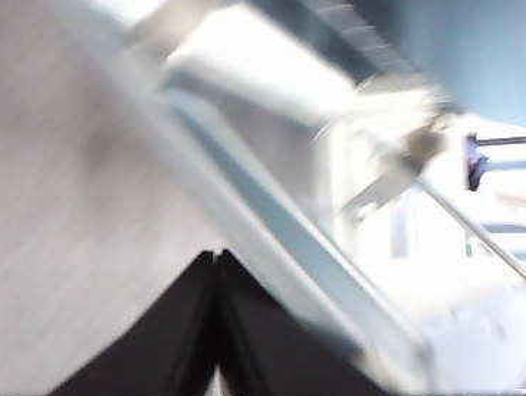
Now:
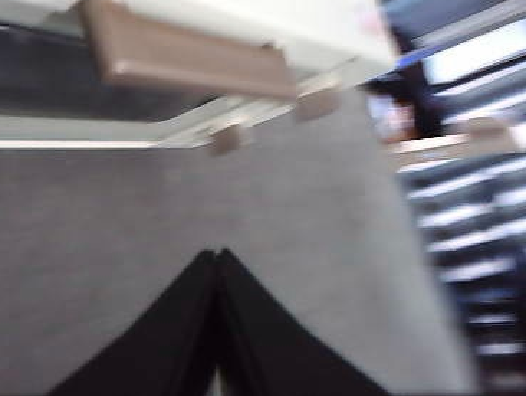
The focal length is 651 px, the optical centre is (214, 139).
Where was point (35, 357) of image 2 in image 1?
hidden
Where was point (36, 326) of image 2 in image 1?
hidden
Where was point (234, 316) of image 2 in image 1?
on the gripper
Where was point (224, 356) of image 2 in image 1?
on the gripper
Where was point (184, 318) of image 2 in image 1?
on the gripper
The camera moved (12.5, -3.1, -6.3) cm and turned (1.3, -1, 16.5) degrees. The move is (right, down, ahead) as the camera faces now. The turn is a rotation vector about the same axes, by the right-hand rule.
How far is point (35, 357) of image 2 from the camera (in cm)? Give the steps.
Match in image 1: hidden, so can't triangulate
Estimated depth ≈ 37.1 cm
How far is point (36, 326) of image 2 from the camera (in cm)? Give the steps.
Match in image 1: hidden, so can't triangulate
Estimated depth ≈ 37.9 cm
